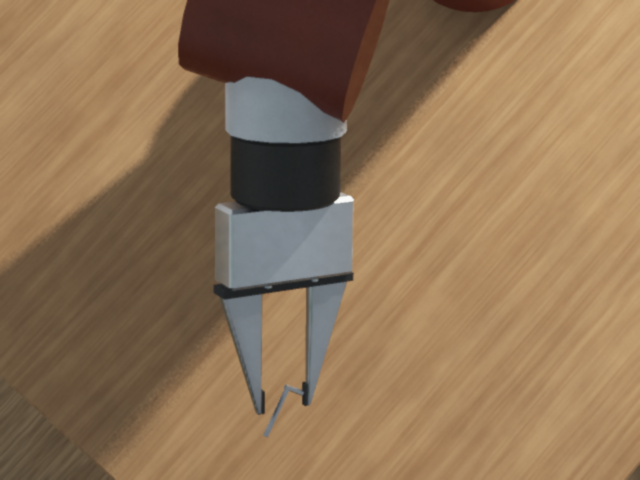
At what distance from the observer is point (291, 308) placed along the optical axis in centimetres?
129.3

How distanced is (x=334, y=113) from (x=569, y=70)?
0.466m

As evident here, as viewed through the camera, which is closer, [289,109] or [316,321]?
[289,109]

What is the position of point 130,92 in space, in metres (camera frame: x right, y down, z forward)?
(-0.166, -0.129, 1.341)

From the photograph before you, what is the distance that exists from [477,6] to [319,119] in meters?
0.446

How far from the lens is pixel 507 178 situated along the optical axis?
1.320 m

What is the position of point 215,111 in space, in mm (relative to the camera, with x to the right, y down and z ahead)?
(-91, -112, 1336)

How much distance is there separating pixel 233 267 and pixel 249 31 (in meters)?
0.151

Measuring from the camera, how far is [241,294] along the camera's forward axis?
97.2 centimetres

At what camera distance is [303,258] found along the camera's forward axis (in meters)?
0.984

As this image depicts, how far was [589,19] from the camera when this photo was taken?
135.4 centimetres

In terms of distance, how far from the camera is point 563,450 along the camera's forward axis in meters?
1.263

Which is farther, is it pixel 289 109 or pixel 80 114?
pixel 80 114

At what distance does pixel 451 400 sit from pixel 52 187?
0.388 m

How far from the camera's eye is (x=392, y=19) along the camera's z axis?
1356 millimetres

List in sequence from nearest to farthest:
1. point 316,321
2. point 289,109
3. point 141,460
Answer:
point 289,109 → point 316,321 → point 141,460

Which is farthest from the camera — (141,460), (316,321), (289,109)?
(141,460)

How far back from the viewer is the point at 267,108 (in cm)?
92.9

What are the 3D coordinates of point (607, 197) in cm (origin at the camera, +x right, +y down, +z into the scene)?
(24.7, -3.7, 131.5)

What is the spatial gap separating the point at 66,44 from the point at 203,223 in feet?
0.675

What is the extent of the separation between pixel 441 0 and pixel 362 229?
0.217 meters

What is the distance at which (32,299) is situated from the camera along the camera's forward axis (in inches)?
51.07

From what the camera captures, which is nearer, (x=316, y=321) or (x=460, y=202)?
(x=316, y=321)
